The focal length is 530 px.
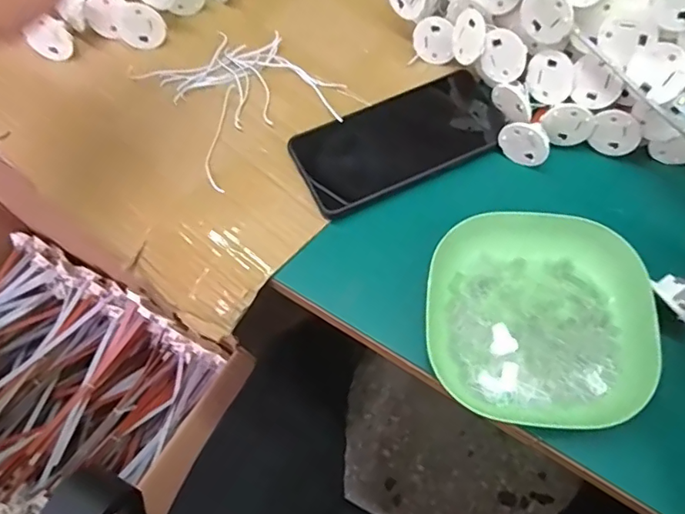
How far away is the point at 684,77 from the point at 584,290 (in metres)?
0.16

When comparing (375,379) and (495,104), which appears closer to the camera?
(495,104)

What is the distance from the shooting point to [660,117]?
1.214 feet

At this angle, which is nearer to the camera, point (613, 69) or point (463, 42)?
point (613, 69)

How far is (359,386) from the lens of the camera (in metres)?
1.07

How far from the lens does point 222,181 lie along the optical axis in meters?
0.42

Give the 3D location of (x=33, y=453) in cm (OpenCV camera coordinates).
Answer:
(-50.0, 32.2, 89.9)

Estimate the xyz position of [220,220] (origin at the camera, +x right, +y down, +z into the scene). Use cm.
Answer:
(-8.9, -2.6, 40.5)

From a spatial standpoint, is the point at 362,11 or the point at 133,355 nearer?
the point at 362,11

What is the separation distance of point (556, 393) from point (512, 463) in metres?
0.76

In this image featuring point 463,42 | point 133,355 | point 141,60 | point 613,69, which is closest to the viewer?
point 613,69

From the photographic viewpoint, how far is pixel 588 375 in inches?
12.80

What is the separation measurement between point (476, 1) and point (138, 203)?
1.004 ft

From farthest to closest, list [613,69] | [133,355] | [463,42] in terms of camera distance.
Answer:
[133,355] > [463,42] > [613,69]

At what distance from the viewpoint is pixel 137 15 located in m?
0.47

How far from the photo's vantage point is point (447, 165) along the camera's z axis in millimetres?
409

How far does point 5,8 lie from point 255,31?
22.3 cm

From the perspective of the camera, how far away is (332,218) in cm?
40.0

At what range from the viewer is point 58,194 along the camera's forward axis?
0.45 metres

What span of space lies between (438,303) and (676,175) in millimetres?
222

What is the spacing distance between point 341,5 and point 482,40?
0.17 m

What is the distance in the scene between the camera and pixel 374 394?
1059 mm

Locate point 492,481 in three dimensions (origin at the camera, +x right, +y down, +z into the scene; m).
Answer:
(0.289, 0.430, 0.982)
